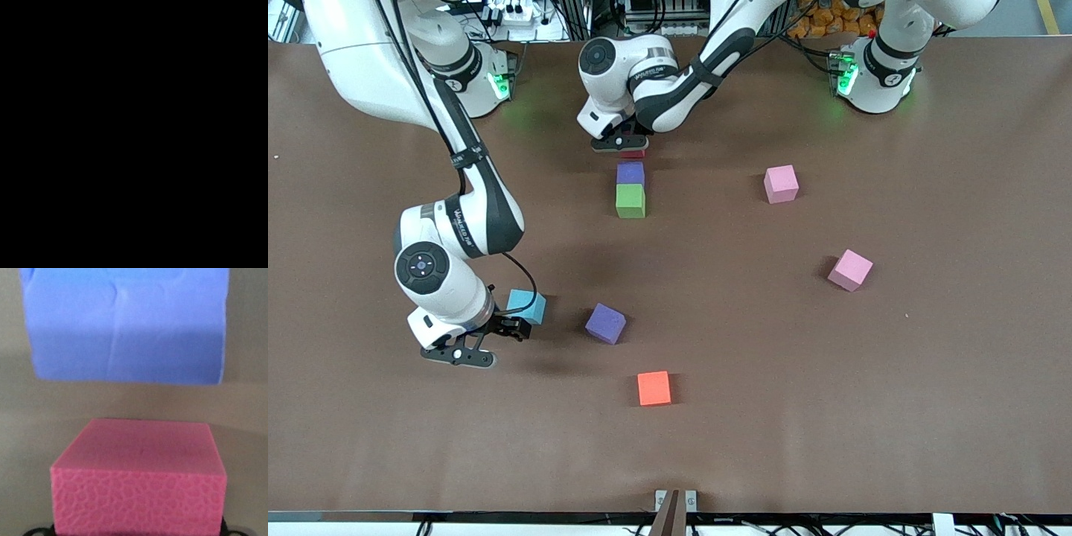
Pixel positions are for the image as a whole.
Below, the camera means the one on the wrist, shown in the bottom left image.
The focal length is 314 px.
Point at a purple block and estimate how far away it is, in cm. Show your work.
Pixel: (126, 290)
Endpoints: (22, 293), (227, 293)
Size in the image = 227 - 22 = 205 px
Actual size ≈ 6.1 cm
Depth = focal length · actual size / size in the image = 314 · 6.1 / 205 = 9.3 cm
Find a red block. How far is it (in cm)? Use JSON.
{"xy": [138, 477], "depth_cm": 10.1}
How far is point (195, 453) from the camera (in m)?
0.118
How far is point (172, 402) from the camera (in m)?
0.156
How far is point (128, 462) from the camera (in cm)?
10.7
